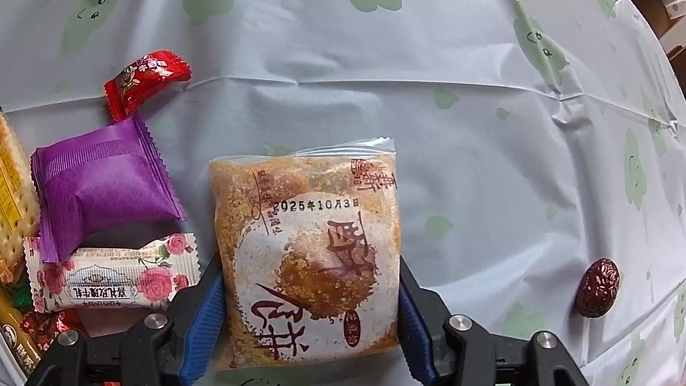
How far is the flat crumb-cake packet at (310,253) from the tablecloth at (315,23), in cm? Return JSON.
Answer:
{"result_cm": 11.9}
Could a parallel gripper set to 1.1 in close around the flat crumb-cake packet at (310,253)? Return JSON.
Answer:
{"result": false}
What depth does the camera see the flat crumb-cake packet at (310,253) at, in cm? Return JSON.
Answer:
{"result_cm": 9.5}
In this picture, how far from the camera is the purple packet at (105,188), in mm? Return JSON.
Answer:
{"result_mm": 98}
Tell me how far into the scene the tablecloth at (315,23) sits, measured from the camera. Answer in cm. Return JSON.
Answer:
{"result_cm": 15.3}
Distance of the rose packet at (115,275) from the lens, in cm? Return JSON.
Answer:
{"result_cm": 9.8}
